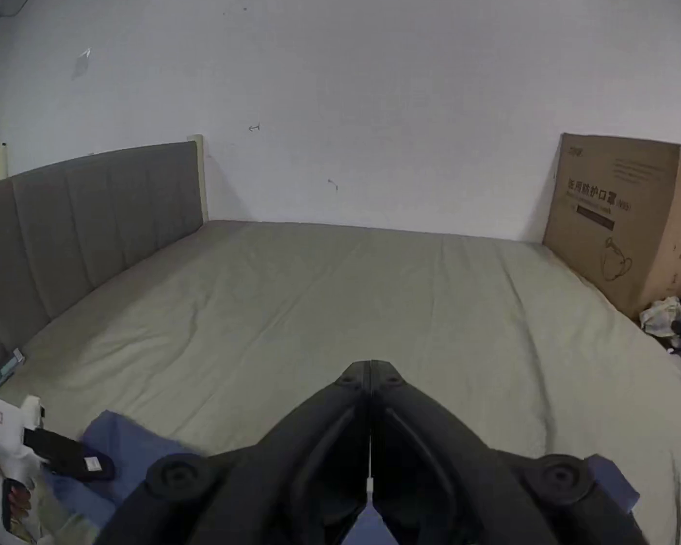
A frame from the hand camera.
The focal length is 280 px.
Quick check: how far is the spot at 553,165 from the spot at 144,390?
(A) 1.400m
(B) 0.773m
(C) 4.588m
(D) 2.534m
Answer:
(A)
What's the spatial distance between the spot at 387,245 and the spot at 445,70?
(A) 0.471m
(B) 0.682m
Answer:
(B)
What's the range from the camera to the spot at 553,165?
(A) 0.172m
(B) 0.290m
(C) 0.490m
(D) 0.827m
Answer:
(D)
